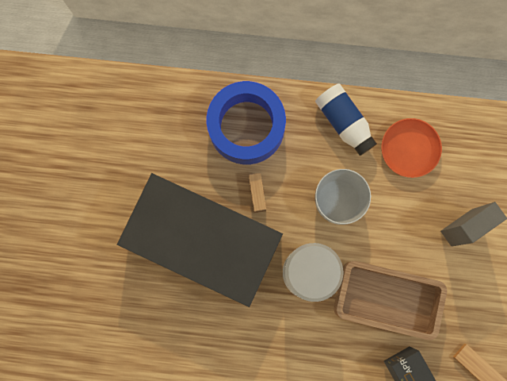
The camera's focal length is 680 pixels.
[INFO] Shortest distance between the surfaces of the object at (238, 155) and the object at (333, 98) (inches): 1.9
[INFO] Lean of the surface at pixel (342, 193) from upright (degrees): 90
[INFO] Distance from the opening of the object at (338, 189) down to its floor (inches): 2.1
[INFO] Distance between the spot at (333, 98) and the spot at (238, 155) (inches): 6.1
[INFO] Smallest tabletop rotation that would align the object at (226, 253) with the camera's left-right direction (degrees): 25
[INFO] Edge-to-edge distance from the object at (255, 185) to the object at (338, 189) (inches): 2.7
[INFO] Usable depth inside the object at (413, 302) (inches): 1.3
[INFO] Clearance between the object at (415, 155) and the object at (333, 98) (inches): 0.3
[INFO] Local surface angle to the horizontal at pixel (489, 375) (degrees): 0
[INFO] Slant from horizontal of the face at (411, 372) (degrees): 0
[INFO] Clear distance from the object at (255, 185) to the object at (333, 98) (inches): 4.9
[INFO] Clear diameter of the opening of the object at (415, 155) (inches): 3.3
